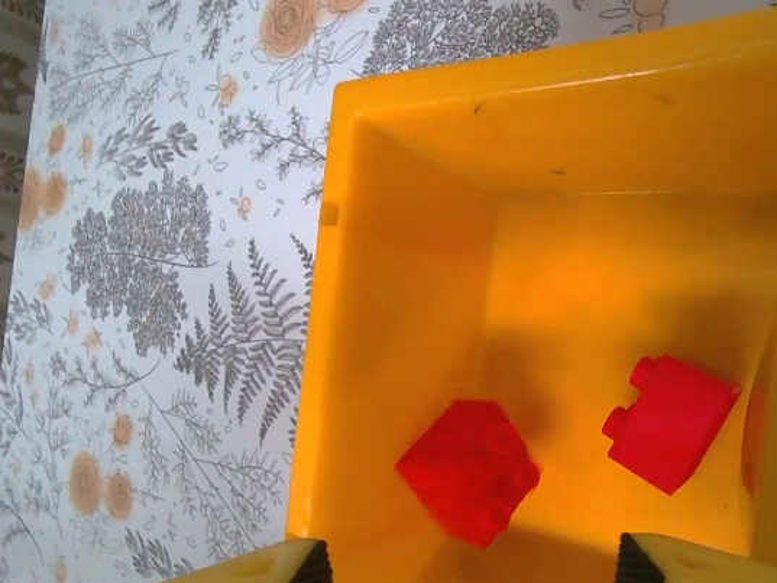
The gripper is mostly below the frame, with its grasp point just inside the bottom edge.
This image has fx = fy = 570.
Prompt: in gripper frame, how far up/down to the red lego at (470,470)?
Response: down 0.031 meters

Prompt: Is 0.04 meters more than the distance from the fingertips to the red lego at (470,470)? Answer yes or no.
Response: no

